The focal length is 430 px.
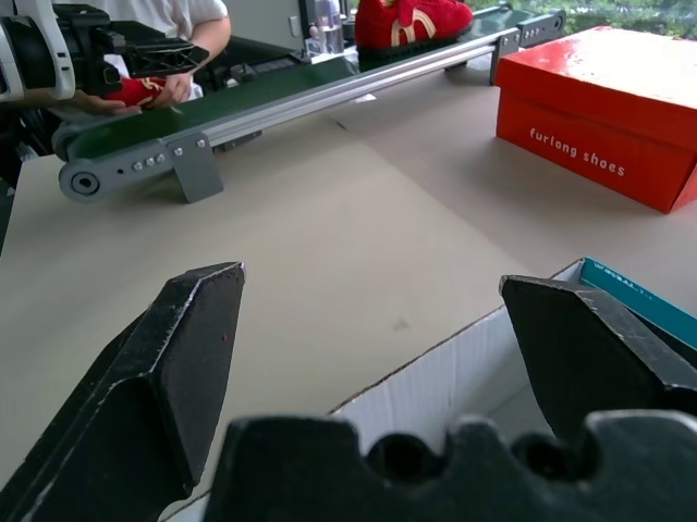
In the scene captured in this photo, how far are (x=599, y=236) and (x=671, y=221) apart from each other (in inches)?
2.33

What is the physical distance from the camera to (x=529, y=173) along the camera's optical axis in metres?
0.384

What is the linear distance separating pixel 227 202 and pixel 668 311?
1.105 feet

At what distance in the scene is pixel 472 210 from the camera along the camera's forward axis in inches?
13.70

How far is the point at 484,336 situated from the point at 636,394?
0.124m

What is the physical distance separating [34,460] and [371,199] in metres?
0.340

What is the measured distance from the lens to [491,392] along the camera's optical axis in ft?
0.694

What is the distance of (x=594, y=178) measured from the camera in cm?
36.5

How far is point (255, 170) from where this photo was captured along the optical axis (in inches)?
17.55

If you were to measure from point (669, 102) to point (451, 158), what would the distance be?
17.5 cm

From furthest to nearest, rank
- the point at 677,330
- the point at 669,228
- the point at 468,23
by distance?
1. the point at 468,23
2. the point at 669,228
3. the point at 677,330

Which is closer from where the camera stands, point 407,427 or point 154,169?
point 407,427

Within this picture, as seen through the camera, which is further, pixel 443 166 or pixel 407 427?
pixel 443 166

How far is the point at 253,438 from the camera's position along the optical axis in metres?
0.048

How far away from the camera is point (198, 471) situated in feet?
0.225

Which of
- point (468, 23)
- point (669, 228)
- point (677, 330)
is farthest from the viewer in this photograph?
point (468, 23)

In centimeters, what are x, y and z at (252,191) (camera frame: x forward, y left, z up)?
(41.1, 8.7, 6.5)

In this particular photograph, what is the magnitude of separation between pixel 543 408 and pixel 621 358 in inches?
0.98

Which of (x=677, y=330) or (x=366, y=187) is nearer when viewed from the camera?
(x=677, y=330)

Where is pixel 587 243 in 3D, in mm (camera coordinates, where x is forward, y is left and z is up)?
(303, -173, 12)

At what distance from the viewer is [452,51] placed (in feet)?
1.633

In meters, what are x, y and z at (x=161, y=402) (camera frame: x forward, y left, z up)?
(0.059, 0.025, -0.020)

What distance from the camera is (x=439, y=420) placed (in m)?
0.195
